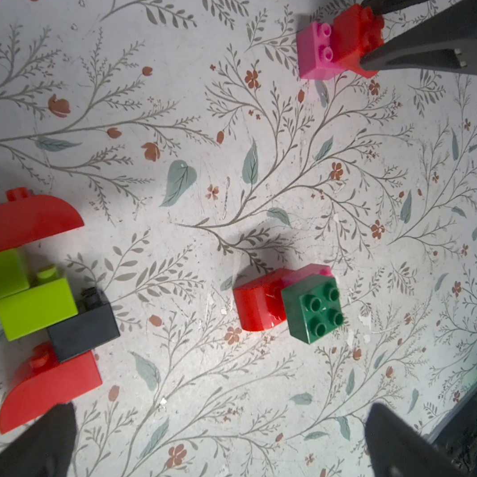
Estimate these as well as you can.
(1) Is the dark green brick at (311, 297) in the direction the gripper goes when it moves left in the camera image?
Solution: no
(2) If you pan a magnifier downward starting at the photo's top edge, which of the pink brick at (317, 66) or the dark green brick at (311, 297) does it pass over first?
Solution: the pink brick
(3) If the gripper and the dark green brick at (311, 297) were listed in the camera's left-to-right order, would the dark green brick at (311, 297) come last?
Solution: yes
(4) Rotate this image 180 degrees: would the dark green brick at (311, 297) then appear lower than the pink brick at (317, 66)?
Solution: no
